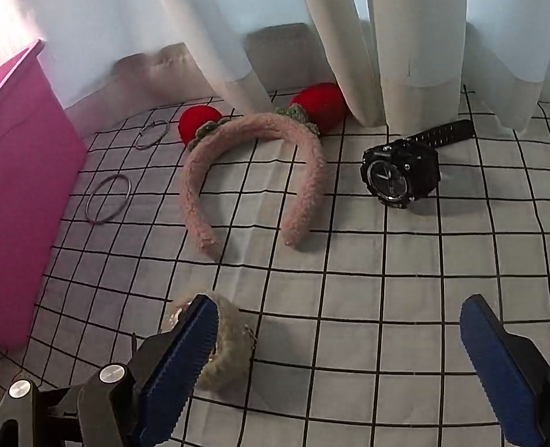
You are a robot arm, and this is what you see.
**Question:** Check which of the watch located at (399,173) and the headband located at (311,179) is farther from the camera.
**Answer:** headband

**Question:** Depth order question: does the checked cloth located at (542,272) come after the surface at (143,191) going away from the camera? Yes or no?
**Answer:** No

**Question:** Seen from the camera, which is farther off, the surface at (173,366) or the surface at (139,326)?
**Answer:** surface at (139,326)

